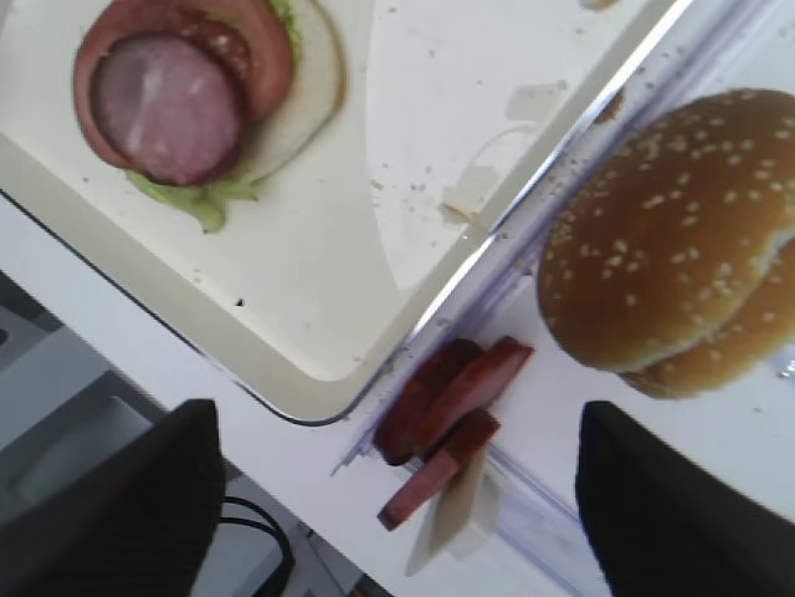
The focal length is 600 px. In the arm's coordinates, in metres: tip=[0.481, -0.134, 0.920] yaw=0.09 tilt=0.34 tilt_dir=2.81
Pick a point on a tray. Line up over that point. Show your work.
Tray: at (321, 273)
Going straight down, the gripper lands at: (504, 277)
Error right in the picture ≈ -0.083 m
Error up in the picture ≈ -0.004 m
Picture right, in the arm's axes = (cos(yaw), sin(yaw)) = (cos(0.09), sin(0.09)) = (0.996, 0.090)
Picture up, in the arm's axes = (-sin(yaw), cos(yaw)) = (-0.090, 0.996)
Move = error right × picture right + error up × picture up = -0.083 × (0.996, 0.090) + (-0.004) × (-0.090, 0.996) = (-0.082, -0.011) m
Target = tip + move = (0.481, -0.134) + (-0.082, -0.011) = (0.399, -0.145) m
Length of the move = √((-0.082)² + (-0.011)²) = 0.083 m
Lined up already (within 0.02 m)? 0.083 ≥ 0.02, so no
